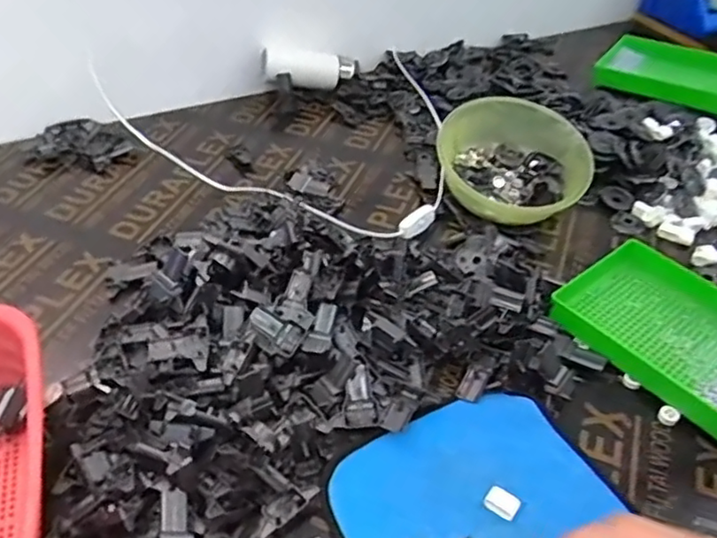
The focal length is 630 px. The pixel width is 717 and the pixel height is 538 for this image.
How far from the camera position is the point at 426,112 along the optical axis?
95.0 cm

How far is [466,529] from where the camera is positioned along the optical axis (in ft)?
1.655

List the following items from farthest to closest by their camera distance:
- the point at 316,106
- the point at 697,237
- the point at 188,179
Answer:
the point at 316,106
the point at 188,179
the point at 697,237

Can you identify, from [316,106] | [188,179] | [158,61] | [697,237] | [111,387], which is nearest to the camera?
[111,387]

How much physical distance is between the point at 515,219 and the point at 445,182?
97 millimetres

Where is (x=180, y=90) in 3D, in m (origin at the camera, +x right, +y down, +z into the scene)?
(-0.356, -0.356, 1.250)

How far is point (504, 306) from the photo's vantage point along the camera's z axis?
627 millimetres

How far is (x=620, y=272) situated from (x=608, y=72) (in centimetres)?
47.8

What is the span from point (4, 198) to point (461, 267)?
61.2cm

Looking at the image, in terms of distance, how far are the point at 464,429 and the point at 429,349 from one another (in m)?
0.086

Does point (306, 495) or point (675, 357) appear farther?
point (675, 357)

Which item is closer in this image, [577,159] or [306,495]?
[306,495]

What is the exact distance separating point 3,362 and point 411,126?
62.0 centimetres

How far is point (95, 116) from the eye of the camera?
927 millimetres

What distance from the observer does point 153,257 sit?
0.736 metres

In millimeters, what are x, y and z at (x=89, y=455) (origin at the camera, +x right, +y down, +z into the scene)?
(-226, 157, 527)

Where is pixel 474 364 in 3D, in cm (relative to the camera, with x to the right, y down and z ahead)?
(11.5, 9.4, 61.6)

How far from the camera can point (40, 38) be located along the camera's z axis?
0.844 meters

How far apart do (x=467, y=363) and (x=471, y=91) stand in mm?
542

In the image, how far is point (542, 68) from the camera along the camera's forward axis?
1.055 m

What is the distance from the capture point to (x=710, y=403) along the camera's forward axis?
56.7 cm

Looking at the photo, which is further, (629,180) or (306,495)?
(629,180)

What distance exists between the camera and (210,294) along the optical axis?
613 mm
